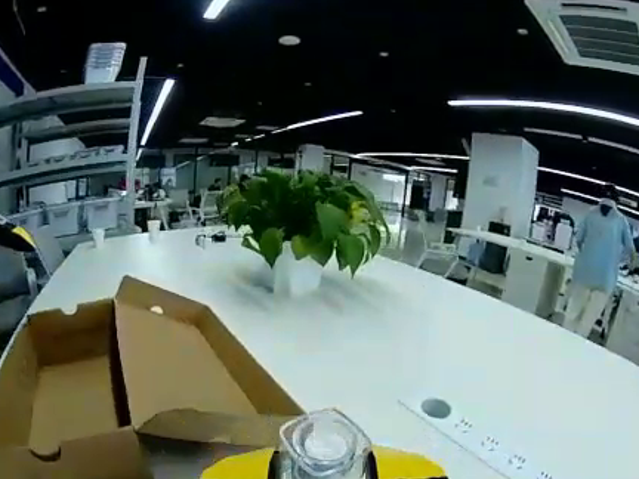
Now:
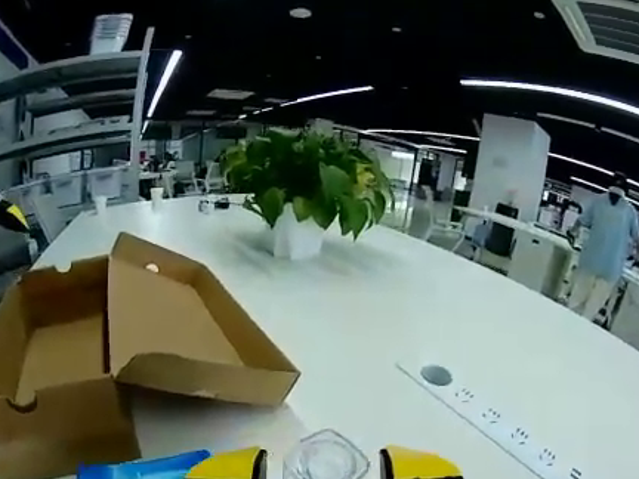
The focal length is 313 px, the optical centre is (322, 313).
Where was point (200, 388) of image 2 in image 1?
[216, 435]
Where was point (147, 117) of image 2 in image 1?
[141, 145]
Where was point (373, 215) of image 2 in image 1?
[369, 249]
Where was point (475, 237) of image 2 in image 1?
[469, 256]
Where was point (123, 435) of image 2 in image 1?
[142, 477]
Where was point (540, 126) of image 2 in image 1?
[528, 141]
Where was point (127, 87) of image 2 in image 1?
[122, 117]
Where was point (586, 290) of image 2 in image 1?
[582, 303]
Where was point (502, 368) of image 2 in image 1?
[498, 396]
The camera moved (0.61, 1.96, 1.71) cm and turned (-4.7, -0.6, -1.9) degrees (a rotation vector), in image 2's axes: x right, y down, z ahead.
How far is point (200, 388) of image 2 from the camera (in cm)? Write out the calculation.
Same point in image 1: (216, 435)
Lens distortion: too large to triangulate
Estimated depth ~ 21.1 cm
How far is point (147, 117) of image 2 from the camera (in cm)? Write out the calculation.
Same point in image 1: (141, 145)
Lens distortion: too large to triangulate
Estimated depth ~ 482.0 cm
